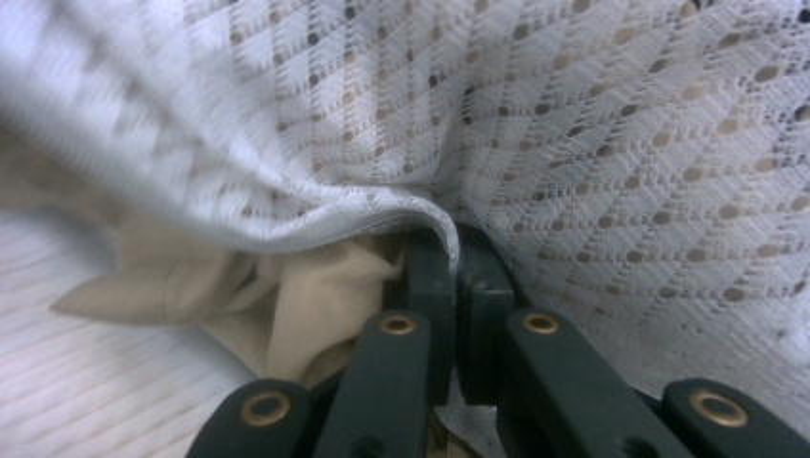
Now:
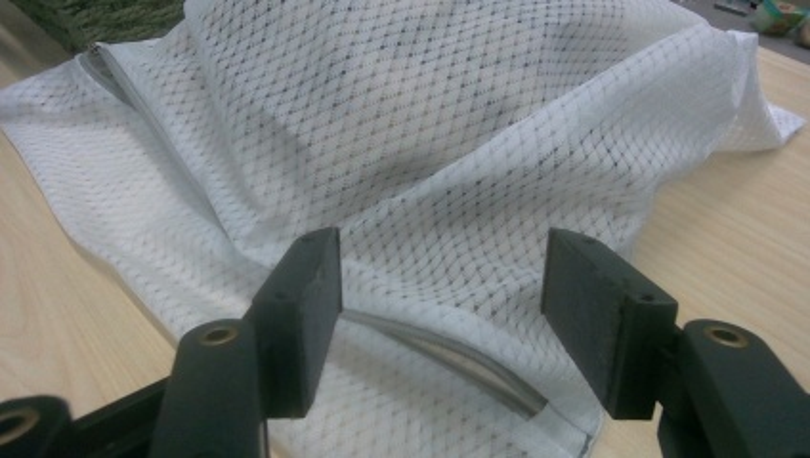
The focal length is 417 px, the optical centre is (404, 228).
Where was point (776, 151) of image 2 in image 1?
out of view
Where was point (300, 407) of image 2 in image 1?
on the gripper
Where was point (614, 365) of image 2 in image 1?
on the gripper
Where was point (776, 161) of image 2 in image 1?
out of view
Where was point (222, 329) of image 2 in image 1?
on the gripper
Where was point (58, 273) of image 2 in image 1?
out of view
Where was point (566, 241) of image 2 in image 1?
on the gripper
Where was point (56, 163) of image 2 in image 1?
out of view
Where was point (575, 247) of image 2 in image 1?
on the gripper
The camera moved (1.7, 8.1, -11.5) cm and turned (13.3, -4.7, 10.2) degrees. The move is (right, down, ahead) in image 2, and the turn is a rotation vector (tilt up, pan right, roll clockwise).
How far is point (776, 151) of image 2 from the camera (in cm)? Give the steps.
In image 1: out of view, so can't triangulate
Depth ≈ 29.0 cm
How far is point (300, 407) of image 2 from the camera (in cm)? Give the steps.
In image 1: it moves with the camera, so can't triangulate
Depth ≈ 7.1 cm
